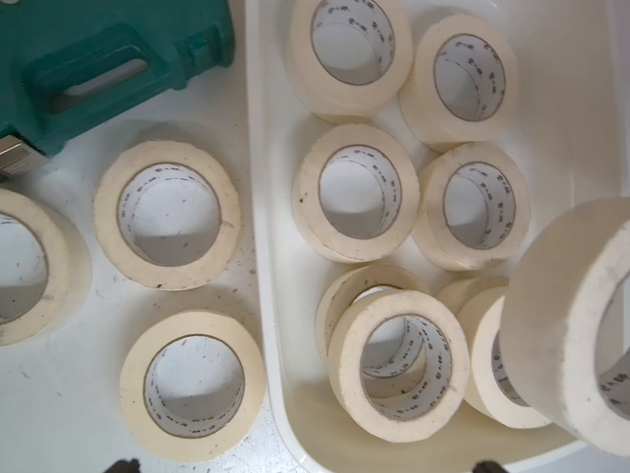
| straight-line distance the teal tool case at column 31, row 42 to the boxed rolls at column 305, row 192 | 22.2 cm |
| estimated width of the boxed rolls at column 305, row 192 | 11.7 cm |
